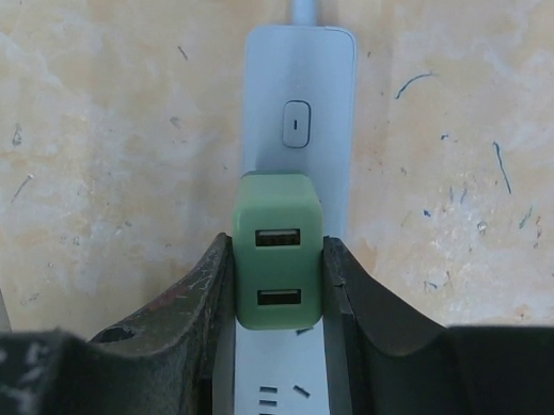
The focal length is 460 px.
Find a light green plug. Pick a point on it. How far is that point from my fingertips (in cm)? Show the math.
Where the fingertips would meet: at (286, 244), depth ≈ 14.9 cm
Light green plug: at (278, 217), depth ≈ 12.8 cm
Forward = object depth - fingertip depth = 12.8 - 14.9 = -2.1 cm
Right of the fingertips ≈ -0.2 cm
Down from the fingertips ≈ -1.0 cm
Straight-line distance = √(forward² + right² + down²) = √((-2.1)² + (-0.2)² + (-1.0)²) = 2.3 cm
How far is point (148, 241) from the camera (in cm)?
22.2
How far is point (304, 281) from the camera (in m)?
0.13
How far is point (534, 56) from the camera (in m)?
0.20
